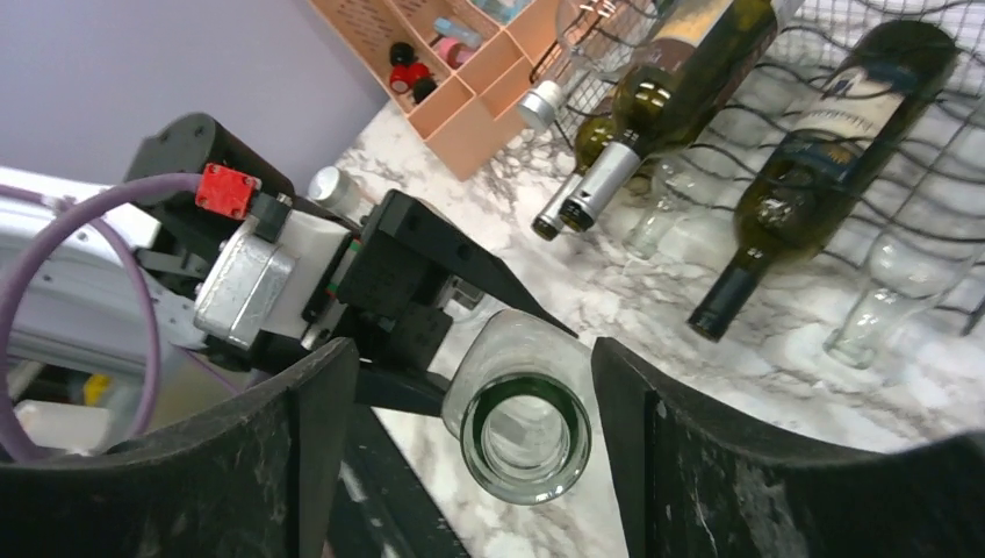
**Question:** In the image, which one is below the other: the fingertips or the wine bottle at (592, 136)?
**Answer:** the fingertips

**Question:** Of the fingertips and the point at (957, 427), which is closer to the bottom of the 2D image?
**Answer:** the point at (957, 427)

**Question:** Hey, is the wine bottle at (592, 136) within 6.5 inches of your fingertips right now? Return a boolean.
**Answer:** false

